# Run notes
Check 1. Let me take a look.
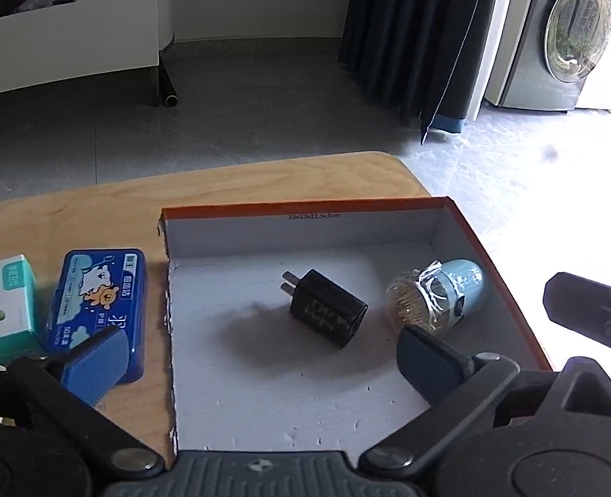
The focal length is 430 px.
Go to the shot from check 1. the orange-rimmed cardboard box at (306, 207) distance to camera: 31 cm
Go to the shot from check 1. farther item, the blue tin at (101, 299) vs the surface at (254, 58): the surface at (254, 58)
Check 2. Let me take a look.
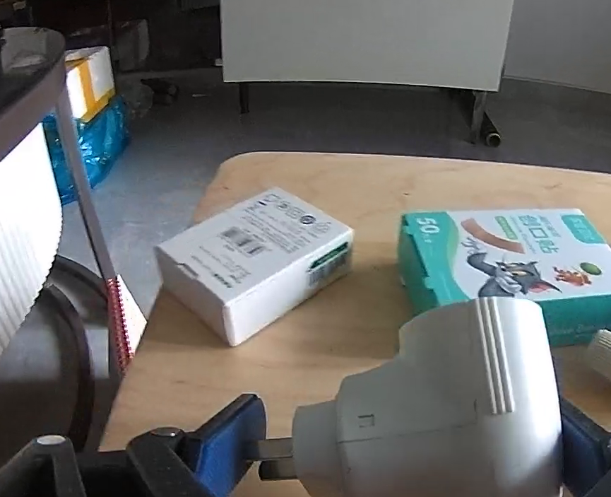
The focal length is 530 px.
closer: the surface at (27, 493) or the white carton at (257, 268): the surface at (27, 493)
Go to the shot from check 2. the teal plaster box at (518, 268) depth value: 22 cm
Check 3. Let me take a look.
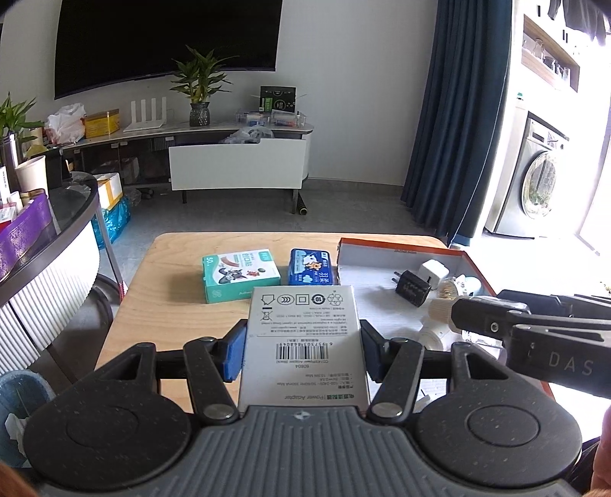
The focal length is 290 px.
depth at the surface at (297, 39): 118 cm
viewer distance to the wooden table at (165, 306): 34 cm
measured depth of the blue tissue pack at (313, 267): 38 cm
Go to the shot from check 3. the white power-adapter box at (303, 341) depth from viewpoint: 12 cm
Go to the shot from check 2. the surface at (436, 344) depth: 11 cm
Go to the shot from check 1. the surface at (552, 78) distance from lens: 150 cm
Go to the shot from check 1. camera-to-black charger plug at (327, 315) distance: 27 cm
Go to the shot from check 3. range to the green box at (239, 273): 36 cm
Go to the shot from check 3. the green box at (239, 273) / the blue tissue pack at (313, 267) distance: 10 cm
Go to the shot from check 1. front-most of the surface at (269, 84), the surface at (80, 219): the surface at (80, 219)
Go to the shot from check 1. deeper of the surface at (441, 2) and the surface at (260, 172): the surface at (441, 2)
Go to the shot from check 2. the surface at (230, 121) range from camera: 134 cm
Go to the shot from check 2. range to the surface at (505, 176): 35 cm
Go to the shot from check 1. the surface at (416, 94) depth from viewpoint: 122 cm
